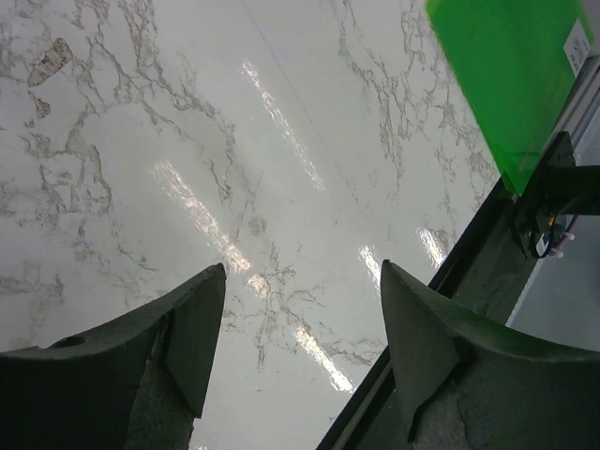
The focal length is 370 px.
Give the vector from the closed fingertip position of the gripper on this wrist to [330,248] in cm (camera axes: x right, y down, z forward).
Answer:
(2.0, -0.2, 12.8)

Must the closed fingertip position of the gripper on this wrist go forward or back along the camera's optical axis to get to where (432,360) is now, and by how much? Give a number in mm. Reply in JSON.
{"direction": "back", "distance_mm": 63}

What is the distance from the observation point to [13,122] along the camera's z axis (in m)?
0.161

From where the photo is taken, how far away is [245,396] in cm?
24.1

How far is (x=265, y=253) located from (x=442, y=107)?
23.2 cm

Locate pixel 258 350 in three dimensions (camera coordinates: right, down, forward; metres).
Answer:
(-0.031, 0.083, 0.245)

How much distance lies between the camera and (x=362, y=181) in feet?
0.959

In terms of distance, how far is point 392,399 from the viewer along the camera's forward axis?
0.331m

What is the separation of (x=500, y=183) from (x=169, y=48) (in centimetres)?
38.8

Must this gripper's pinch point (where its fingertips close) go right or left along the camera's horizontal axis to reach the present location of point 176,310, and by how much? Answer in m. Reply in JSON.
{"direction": "left", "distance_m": 0.031}

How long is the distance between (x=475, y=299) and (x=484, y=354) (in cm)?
38.1

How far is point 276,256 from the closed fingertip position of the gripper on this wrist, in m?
0.101

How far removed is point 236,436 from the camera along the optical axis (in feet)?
0.785

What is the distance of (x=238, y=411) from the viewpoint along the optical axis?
0.238 metres

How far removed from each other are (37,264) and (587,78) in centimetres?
74.6

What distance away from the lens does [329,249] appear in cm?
27.6

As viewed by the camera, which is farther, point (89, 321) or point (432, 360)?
point (89, 321)

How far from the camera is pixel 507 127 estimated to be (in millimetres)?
420

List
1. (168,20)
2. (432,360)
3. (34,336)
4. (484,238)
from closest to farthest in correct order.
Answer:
(432,360) < (34,336) < (168,20) < (484,238)

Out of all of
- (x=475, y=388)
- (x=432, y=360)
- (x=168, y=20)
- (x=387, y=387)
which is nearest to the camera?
(x=475, y=388)

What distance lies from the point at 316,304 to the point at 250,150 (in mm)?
121

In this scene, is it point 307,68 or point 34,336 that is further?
point 307,68

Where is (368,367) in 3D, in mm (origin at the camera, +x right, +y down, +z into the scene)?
(54, 121, 312)

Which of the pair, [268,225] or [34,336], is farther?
[268,225]

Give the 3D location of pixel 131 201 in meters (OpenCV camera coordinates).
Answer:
(-0.091, -0.013, 0.192)

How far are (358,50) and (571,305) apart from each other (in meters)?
0.557

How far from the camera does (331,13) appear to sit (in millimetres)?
263
